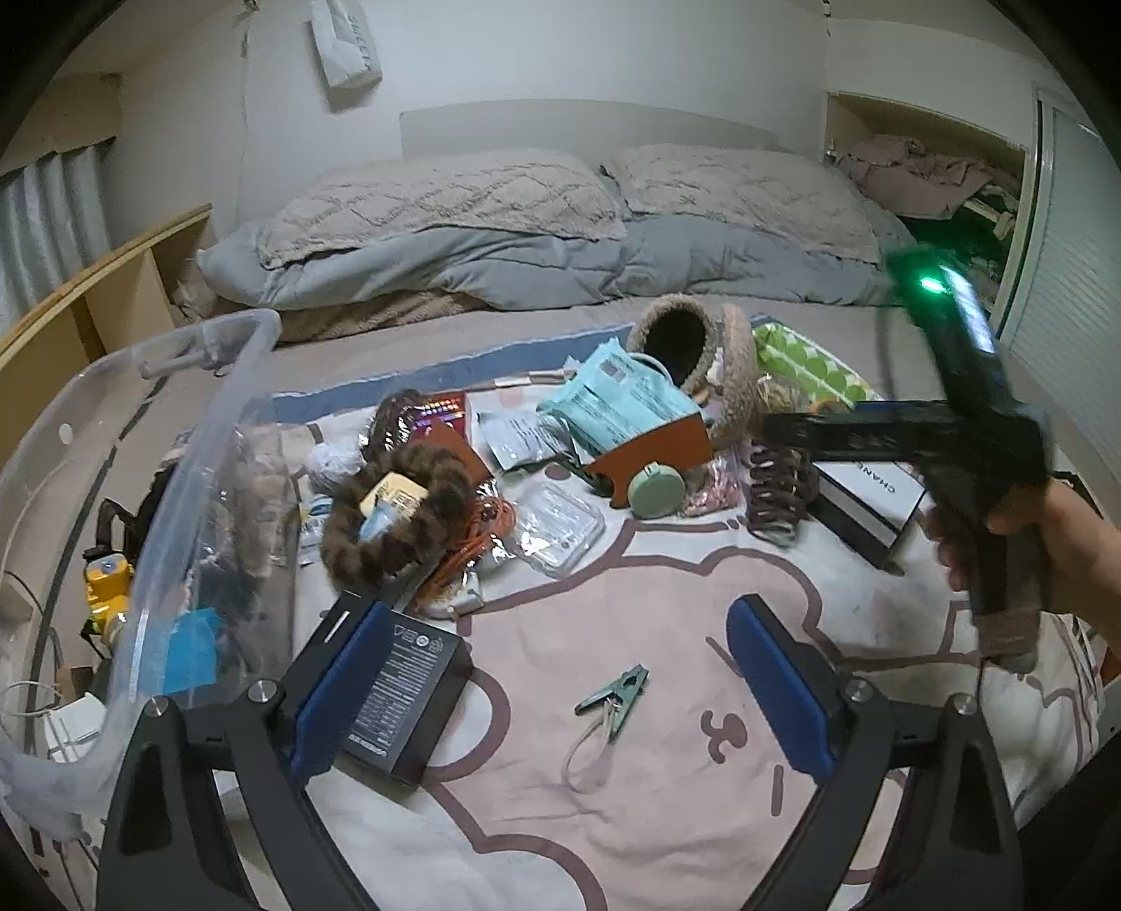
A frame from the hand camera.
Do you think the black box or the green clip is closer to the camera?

black box

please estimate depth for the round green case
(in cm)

35.3

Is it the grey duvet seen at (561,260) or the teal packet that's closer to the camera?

teal packet

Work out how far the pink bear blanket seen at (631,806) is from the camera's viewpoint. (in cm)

19.9

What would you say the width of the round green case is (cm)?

5.1

